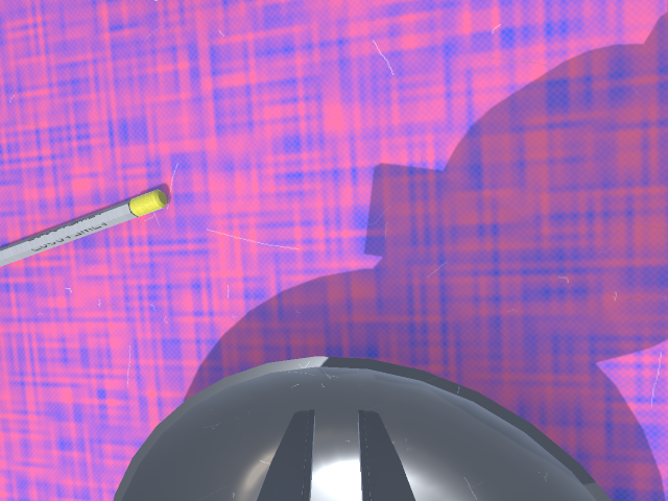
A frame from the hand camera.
Input: What's the depth of point column 477, row 89 in this frame?
Output: 14.9 centimetres
Input: So how far away from us is point column 237, row 260 in this picture?
Output: 17.4 centimetres
Input: How far does the pencil near column 84, row 227 lie from the point of view of this shot?
Output: 18.1 centimetres
Input: How far does point column 571, row 442 lie from the point of view of this shot?
Output: 15.2 centimetres
Input: From the camera's point of view, which is nearer: point column 529, row 54 or point column 134, row 255?
Output: point column 529, row 54
Input: How far is it from the pencil near column 84, row 227 over to point column 571, row 442?
Output: 19.2 centimetres
